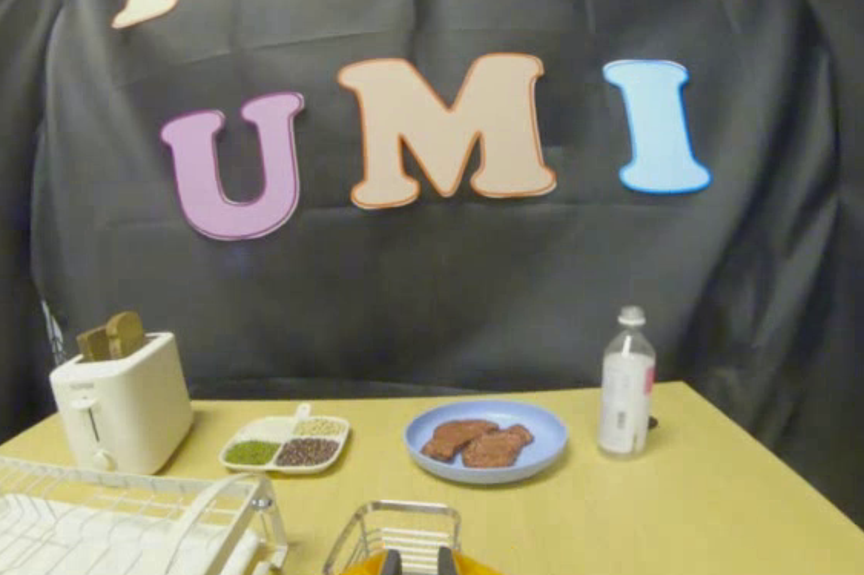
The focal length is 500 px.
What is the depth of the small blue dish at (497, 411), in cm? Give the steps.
True size: about 20.7 cm
Edges: (405, 441), (567, 441)
Size in the image = 567 - 405 = 162 px
Depth = focal length * true size / size in the image = 500 * 20.7 / 162 = 63.9 cm
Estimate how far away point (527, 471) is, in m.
0.539
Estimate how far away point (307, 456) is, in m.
0.616
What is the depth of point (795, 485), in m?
0.447
